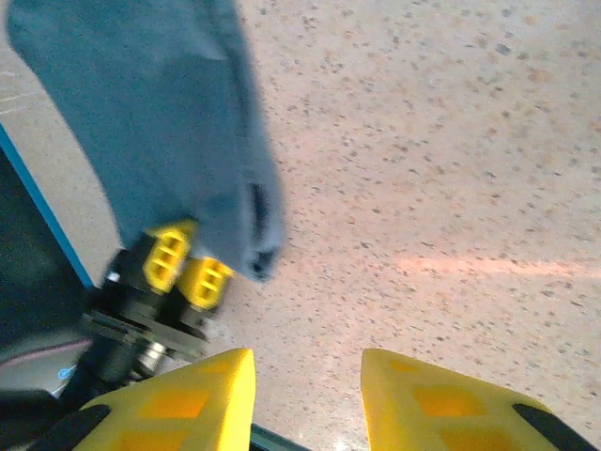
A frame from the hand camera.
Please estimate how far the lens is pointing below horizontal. 44°.
